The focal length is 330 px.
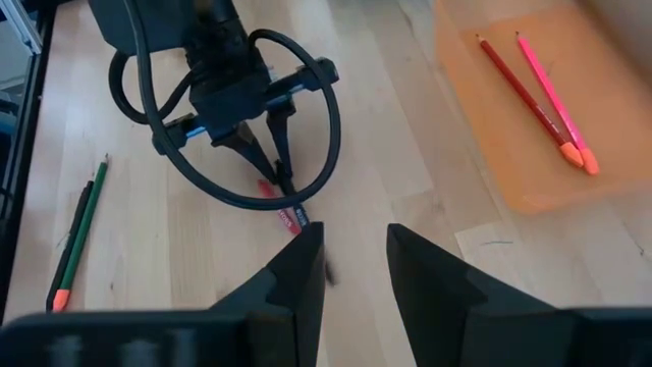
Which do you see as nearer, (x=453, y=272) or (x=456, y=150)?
(x=453, y=272)

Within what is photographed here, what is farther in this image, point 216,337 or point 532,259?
point 532,259

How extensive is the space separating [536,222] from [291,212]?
23.3cm

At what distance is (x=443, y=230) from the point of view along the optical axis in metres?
0.313

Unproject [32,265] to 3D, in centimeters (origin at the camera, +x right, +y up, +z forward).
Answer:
(-32.8, -9.5, 36.5)

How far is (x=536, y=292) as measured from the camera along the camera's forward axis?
0.921 feet

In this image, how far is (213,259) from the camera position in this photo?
1.102 ft

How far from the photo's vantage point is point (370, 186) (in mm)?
342

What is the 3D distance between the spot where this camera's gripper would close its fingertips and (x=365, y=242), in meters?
0.216

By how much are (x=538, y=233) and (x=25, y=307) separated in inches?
20.46

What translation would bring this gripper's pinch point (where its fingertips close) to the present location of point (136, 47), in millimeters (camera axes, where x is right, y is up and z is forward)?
(-137, 107, 109)

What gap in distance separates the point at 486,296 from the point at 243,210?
31.3 cm

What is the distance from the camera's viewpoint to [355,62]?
0.409 metres

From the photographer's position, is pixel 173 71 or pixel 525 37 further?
pixel 173 71

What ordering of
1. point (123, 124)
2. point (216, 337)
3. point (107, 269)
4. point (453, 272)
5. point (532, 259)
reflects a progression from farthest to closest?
point (123, 124) > point (107, 269) > point (532, 259) > point (453, 272) > point (216, 337)

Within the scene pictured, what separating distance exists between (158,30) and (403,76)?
267 millimetres

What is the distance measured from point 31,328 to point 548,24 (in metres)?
0.500

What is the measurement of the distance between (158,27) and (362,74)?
0.241 meters

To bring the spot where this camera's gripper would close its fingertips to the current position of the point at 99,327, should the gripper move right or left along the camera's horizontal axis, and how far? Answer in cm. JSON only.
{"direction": "left", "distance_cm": 3.5}

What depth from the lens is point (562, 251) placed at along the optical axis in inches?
11.41

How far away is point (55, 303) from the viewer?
33.4 centimetres

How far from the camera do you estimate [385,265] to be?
30.9cm

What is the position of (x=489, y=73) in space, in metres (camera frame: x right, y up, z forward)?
(0.186, 0.121, 0.373)

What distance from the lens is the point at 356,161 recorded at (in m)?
0.355

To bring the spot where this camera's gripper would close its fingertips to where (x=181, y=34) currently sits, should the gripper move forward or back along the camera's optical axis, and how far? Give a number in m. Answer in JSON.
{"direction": "forward", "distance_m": 0.111}

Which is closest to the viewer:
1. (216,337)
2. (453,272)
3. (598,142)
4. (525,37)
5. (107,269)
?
(216,337)

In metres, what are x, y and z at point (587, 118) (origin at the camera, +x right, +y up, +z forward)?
(0.266, 0.063, 0.333)
